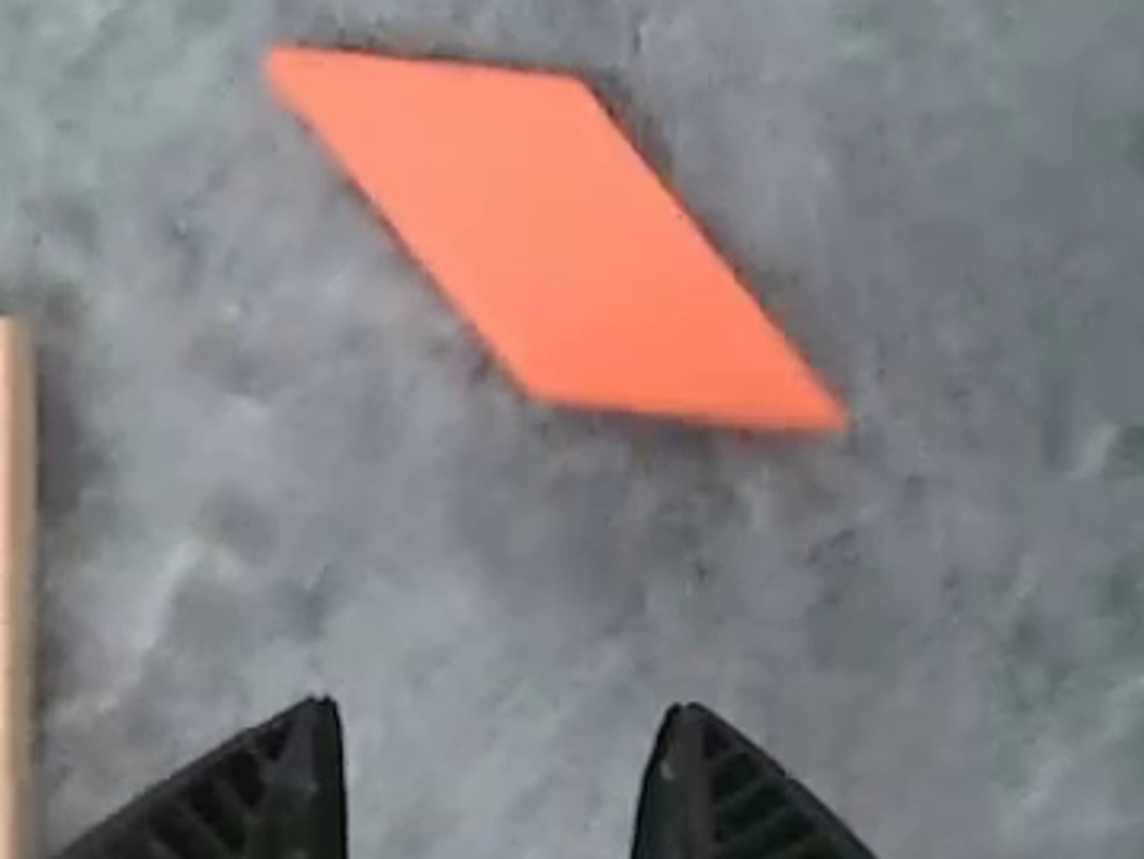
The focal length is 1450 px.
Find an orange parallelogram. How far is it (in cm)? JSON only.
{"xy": [501, 171], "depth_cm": 16.3}
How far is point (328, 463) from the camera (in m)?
0.170
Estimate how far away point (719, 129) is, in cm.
16.8
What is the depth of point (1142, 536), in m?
0.170
